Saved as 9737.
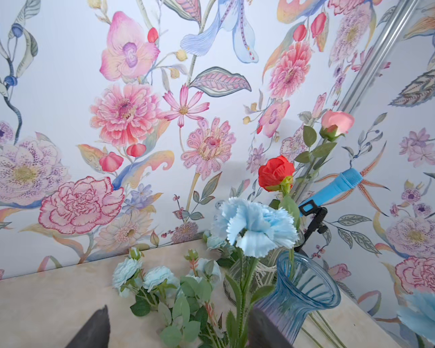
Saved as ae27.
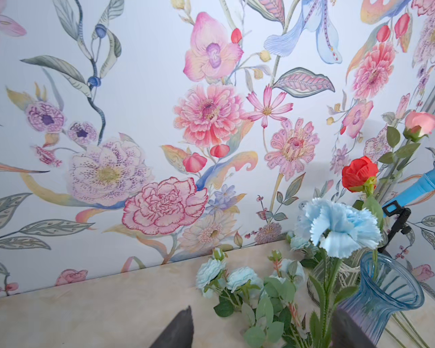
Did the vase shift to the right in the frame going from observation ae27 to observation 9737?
no

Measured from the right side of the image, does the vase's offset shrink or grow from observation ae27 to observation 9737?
grow

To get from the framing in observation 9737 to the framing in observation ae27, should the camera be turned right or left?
left

